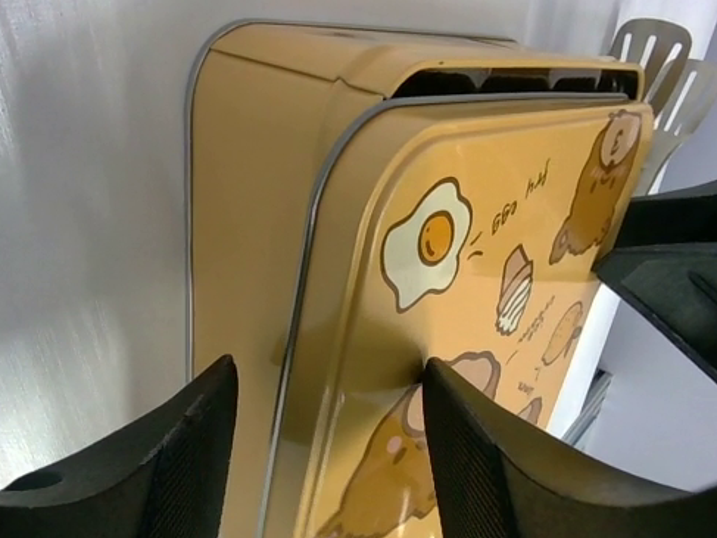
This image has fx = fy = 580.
1. What margin of depth does the spot at 711,115 have over the spot at 520,151 (cm)? Use a full sentence.
The spot at 711,115 sits deeper in the scene than the spot at 520,151, by 50.6cm.
2. From this vantage point, how far off is the spot at 28,221 (cm)? Use a full sentence.
The distance from the camera to the spot at 28,221 is 12.4cm.
3. Which is the far one, the spot at 396,100 or the spot at 598,482? Use a full sentence.
In this photo, of the spot at 396,100 and the spot at 598,482, the more distant one is the spot at 396,100.
4. Depth of the spot at 410,286 from the viewer (cm)? Use a full sentence.
The z-distance from the camera to the spot at 410,286 is 12.5cm.
5. Range to the spot at 223,423 (cm)? Use a full sentence.
The z-distance from the camera to the spot at 223,423 is 12.3cm.
6. Determine the distance from the spot at 711,115 to the spot at 520,151. Measure in cm. Use a full sentence.
The spot at 711,115 and the spot at 520,151 sit about 62.9cm from each other.
